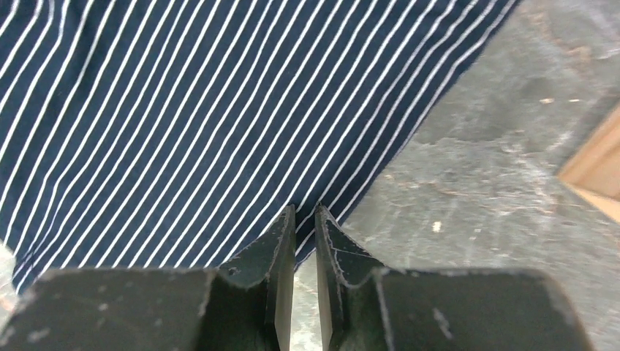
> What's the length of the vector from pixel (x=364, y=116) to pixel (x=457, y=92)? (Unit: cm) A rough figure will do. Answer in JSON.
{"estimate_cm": 4}
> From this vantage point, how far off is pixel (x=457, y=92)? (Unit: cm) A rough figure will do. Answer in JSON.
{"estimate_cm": 14}
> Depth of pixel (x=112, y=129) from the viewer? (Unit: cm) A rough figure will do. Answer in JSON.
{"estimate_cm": 15}
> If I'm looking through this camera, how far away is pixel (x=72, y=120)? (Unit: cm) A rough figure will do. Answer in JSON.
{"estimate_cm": 15}
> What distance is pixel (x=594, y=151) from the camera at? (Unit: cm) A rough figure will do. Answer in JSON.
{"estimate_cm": 14}
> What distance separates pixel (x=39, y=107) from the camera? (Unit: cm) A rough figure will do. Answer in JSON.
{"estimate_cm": 15}
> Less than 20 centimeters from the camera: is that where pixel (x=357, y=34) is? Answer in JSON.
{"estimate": true}
